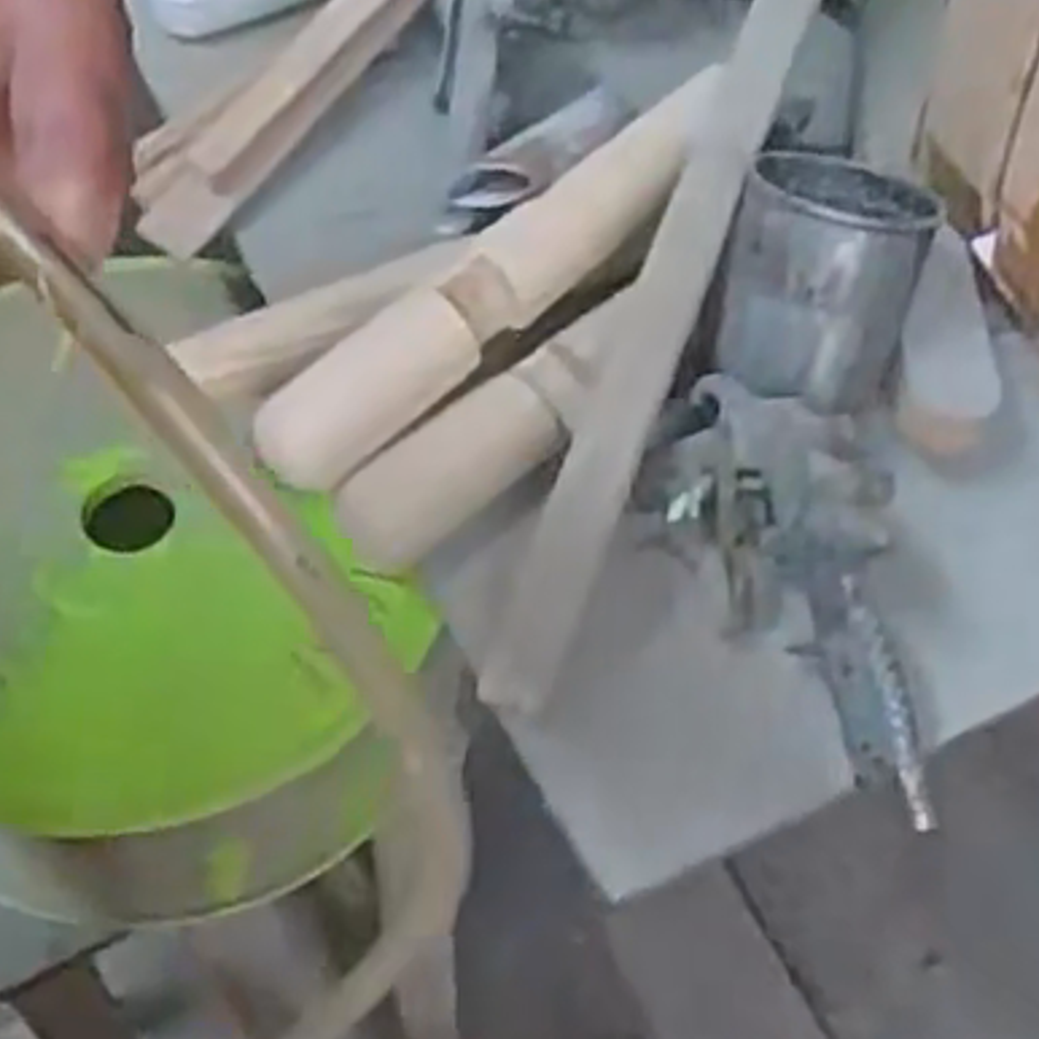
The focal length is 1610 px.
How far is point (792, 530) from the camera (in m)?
0.601
